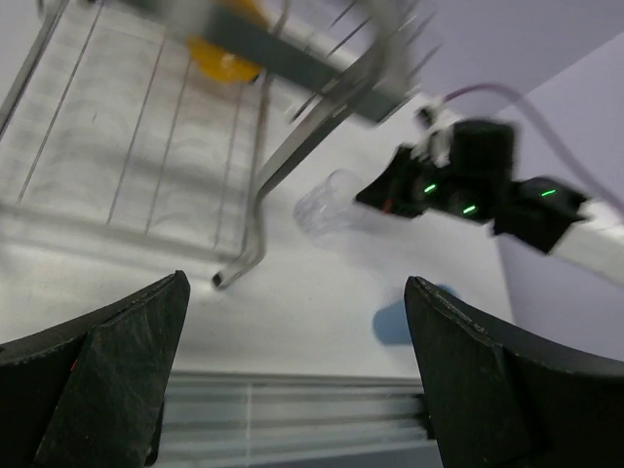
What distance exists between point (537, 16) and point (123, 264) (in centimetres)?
92.9

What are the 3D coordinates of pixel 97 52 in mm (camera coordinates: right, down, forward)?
(-300, -259, 531)

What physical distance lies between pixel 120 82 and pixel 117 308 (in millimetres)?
537

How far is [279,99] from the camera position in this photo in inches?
27.37

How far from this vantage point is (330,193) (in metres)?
0.68

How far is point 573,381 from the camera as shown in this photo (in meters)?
0.05

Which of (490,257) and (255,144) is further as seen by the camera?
(490,257)

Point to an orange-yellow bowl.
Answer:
[219,58]

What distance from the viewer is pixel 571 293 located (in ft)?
2.67

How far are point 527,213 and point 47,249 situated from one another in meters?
0.53

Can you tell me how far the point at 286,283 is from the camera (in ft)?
1.87

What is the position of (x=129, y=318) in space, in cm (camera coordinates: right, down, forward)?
(-4.9, 2.2, 10.2)

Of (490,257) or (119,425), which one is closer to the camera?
(119,425)

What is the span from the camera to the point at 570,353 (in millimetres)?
75

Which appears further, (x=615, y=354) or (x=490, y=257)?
(x=490, y=257)

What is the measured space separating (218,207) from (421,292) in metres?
0.46

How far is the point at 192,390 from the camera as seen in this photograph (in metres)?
0.45

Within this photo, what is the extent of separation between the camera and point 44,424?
0.230 feet
